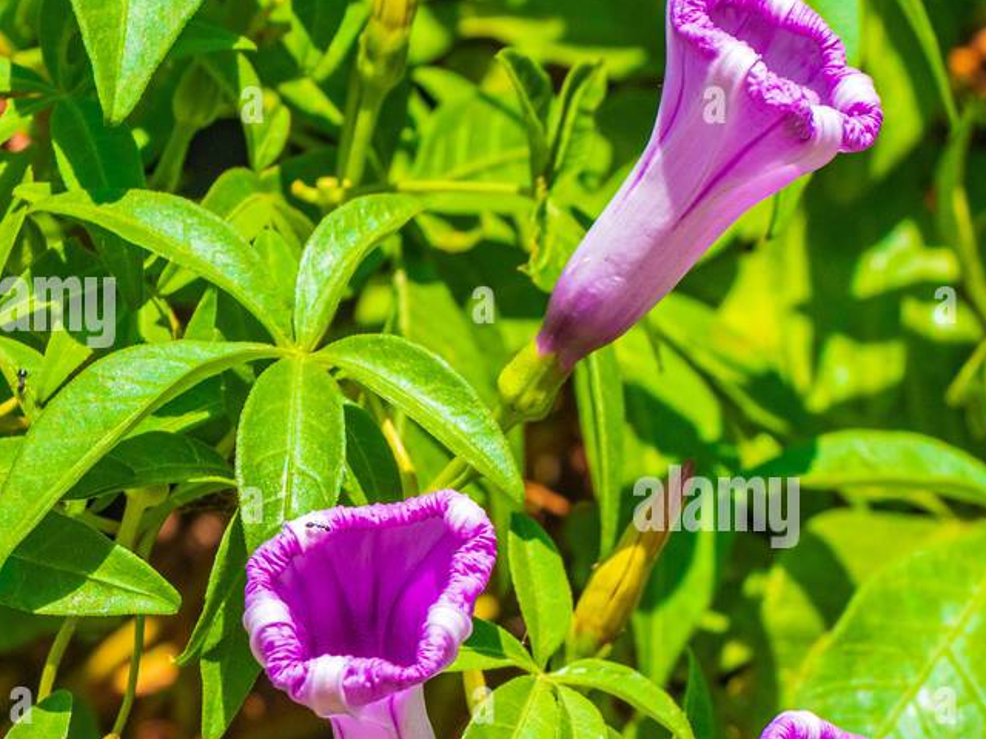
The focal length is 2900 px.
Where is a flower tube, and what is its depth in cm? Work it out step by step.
Pixel: (703, 157)
Opposite edges: (518, 407), (811, 10)
Apparent span = √((811 − 518)² + (407 − 10)²) = 493 px
Real span ≈ 5.7 cm
Distance from the camera = focal length × real span / apparent span = 2900 × 5.7 / 493 = 33.5 cm
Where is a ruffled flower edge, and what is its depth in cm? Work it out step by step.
Pixel: (367, 668)
Opposite edges: (258, 659), (493, 536)
Apparent span = √((493 − 258)² + (659 − 536)²) = 265 px
Real span ≈ 2.8 cm
Distance from the camera = focal length × real span / apparent span = 2900 × 2.8 / 265 = 30.6 cm
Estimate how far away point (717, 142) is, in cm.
33.0
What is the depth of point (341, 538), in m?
0.315
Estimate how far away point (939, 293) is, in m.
0.441
